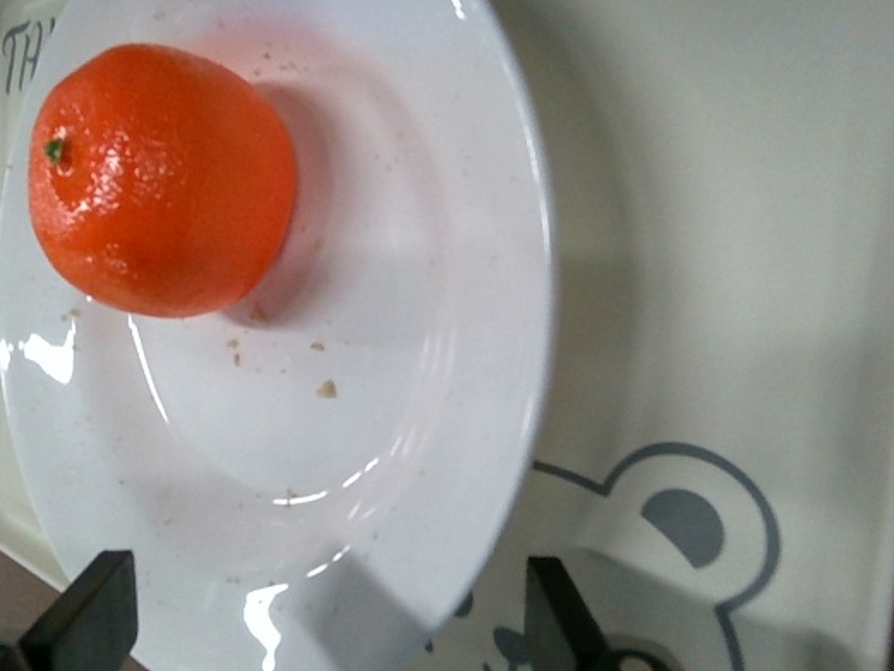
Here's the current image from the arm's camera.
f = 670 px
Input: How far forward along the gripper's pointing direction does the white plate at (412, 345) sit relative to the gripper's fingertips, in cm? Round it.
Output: That'd be 2cm.
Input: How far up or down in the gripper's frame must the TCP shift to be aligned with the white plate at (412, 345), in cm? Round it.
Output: You'd move 5cm up.
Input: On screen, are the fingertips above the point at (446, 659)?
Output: Yes.
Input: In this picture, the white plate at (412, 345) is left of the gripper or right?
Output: Looks like right.
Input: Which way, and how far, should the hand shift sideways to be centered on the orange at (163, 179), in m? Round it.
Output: 0.04m to the left, more or less.
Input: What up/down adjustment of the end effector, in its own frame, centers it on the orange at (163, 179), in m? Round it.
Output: Go 0.10m up.
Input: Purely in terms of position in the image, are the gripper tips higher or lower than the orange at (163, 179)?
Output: In the image, the gripper tips appear lower than the orange at (163, 179).
